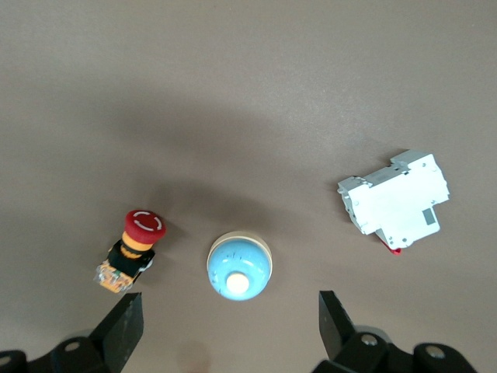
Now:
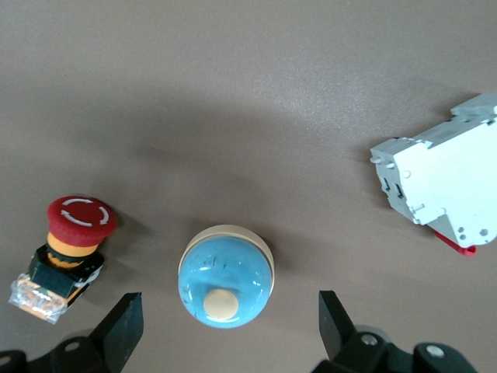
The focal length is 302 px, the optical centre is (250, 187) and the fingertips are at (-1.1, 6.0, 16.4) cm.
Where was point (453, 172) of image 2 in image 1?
[385, 202]
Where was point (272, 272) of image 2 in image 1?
[270, 263]
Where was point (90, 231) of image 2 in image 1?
[150, 234]
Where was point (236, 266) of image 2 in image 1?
[248, 259]
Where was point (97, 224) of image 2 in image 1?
[155, 229]
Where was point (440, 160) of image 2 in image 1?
[378, 194]
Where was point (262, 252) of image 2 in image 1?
[264, 249]
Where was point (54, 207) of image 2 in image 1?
[129, 217]
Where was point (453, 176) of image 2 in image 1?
[385, 204]
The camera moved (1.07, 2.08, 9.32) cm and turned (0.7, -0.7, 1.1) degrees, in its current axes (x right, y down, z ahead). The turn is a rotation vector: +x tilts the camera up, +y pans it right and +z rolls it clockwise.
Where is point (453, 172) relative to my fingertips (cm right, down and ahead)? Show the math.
Same point in image 1: (385, 202)
Lens distortion: small
Without the rotation = (385, 202) rotated by (-0.7, 0.7, -1.1) degrees = (390, 203)
Disparity in x = 390 - 453 = -63 px
Pixels from centre = 390 - 250 = 140 px
Depth = (focal length × move right - pixels from centre × move ahead) / disparity = (302 × 1.07 - 140 × 9.32) / (-63) = (323.14 - 1304.8) / (-63) = -981.66 / (-63) = 15.6 cm
Right of the camera ≈ 10.7 cm
Down from the camera ≈ -0.8 cm
Offset = (right, down, depth) - fingertips = (10.7, -0.8, 15.6) - (-1.1, 6.0, 16.4) = (11.8, -6.8, -0.8) cm
Between the fingers? no
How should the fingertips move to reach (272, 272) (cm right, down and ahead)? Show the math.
Same point in image 1: (270, 263)
Lens distortion: small
Without the rotation = (270, 263) rotated by (-0.7, 0.7, -1.1) degrees = (275, 267)
Disparity in y = 267 - 272 = -5 px, too small to triangulate
Estimated depth ≈ 19.7 cm
Right of the camera = (x - centre x) × depth / focal length = (272 - 250) × 19.7 / 302 = 1.4 cm
Down from the camera = (y - centre y) × depth / focal length = (272 - 187) × 19.7 / 302 = 5.5 cm
Offset = (right, down, depth) - fingertips = (1.4, 5.5, 19.7) - (-1.1, 6.0, 16.4) = (2.5, -0.5, 3.3) cm
Between the fingers? no
